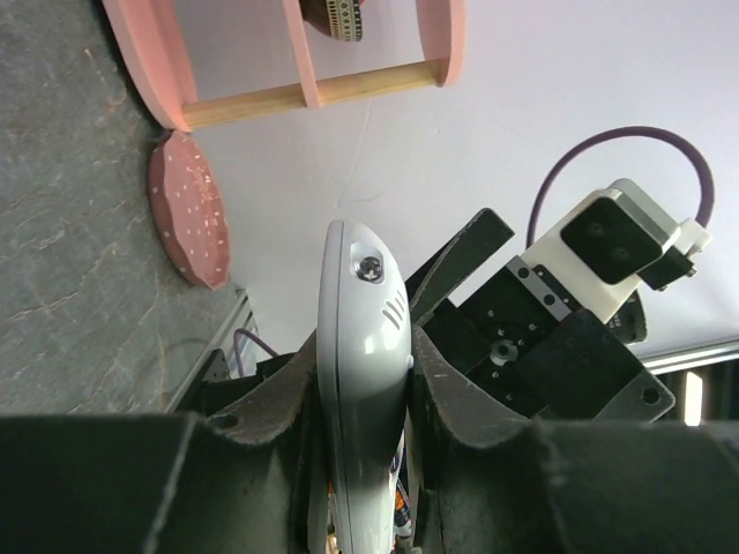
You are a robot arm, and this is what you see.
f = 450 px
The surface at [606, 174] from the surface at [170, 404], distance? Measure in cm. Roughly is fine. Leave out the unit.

73

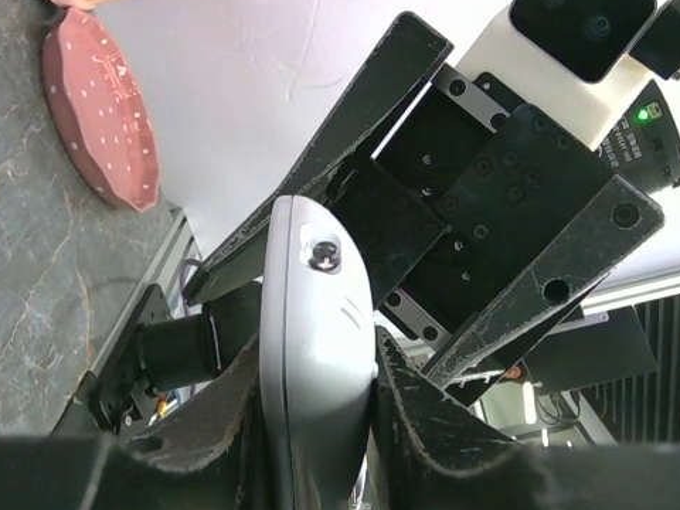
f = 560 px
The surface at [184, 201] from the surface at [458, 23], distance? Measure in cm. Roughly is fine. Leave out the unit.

43

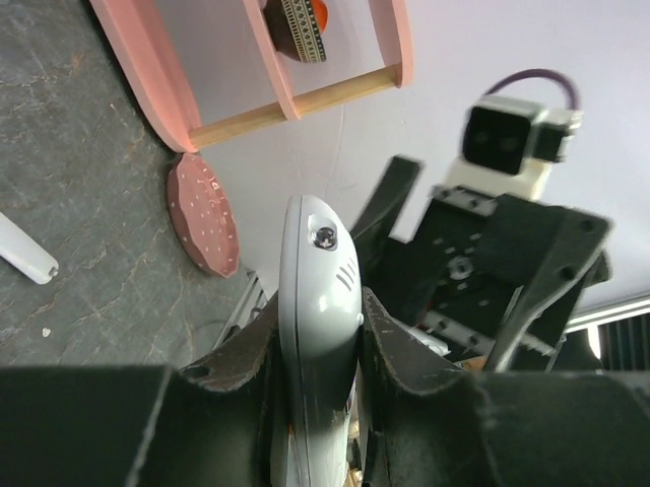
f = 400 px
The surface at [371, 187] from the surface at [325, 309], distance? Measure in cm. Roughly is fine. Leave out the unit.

70

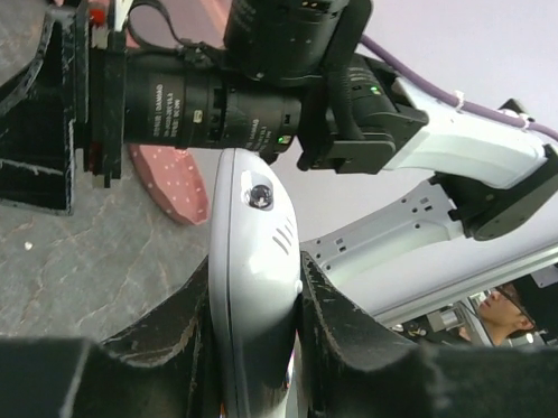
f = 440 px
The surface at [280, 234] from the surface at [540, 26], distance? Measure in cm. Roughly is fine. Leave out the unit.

84

